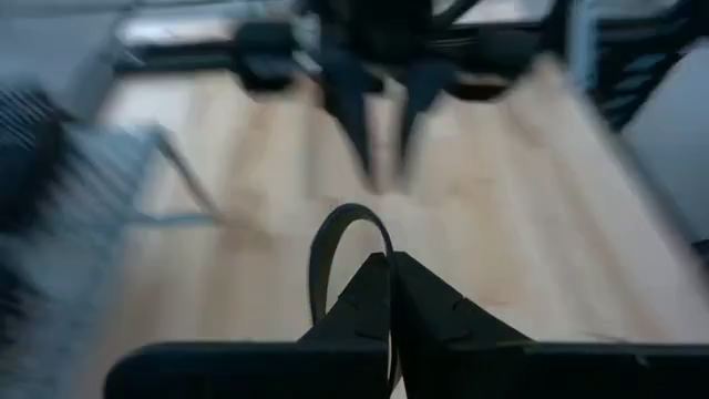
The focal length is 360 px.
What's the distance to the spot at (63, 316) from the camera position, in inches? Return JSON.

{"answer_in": 8.5}

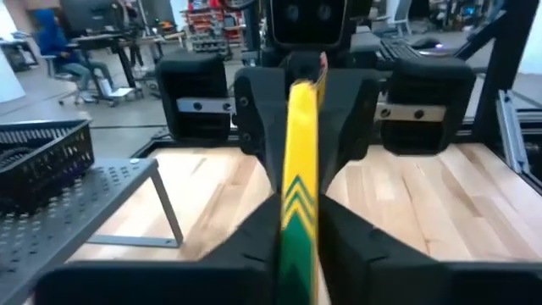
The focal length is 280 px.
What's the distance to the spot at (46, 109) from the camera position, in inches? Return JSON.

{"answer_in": 160.9}

